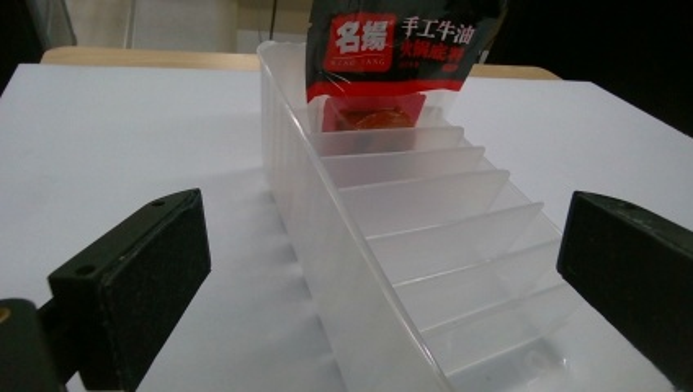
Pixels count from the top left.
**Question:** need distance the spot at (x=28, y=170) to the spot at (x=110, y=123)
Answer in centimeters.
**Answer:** 6.7

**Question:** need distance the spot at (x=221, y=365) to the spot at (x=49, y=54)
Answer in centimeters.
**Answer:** 39.2

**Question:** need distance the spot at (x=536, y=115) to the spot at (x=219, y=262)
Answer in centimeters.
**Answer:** 43.5

